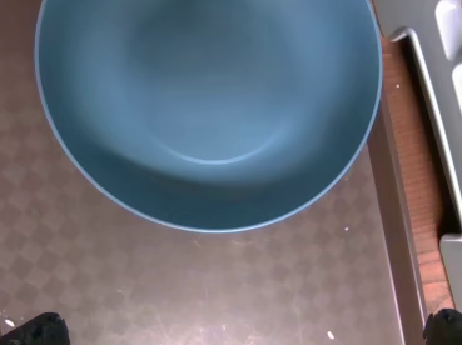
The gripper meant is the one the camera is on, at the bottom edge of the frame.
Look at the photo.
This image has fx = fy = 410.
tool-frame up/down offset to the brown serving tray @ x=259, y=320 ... 13.8 centimetres down.
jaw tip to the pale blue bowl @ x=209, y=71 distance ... 22.1 centimetres.
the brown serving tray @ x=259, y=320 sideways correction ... 1.1 centimetres right.
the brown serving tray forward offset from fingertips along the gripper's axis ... 14.7 centimetres.
